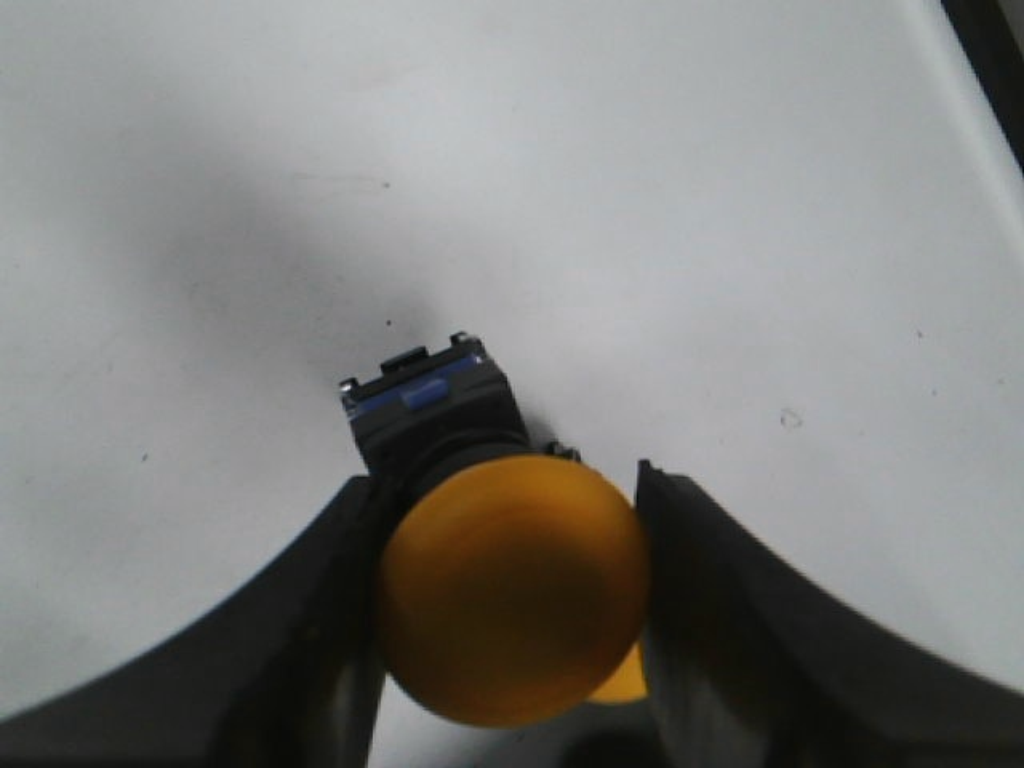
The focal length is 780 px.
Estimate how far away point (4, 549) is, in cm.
19.8
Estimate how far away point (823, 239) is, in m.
0.251
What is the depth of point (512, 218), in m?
0.220
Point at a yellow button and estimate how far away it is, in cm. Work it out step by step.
Location: (514, 580)
Opposite edges: (378, 591), (647, 591)
Apparent size = 647 − 378 = 269 px
Real size ≈ 3.7 cm
Depth = focal length × real size ÷ apparent size = 780 × 3.7 ÷ 269 = 10.7 cm
